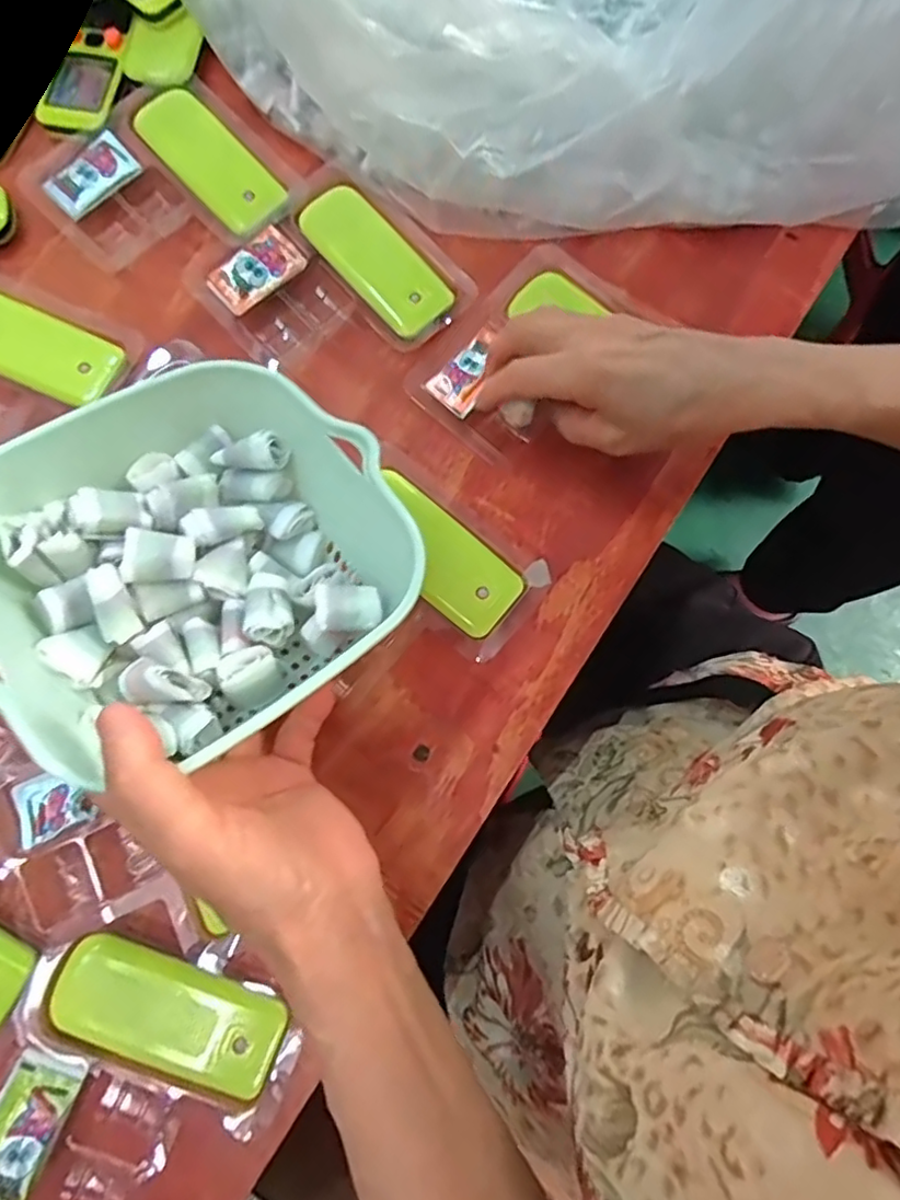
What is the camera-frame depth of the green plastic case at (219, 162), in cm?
40.7
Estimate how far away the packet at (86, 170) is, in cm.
40.0
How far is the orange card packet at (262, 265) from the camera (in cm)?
38.8
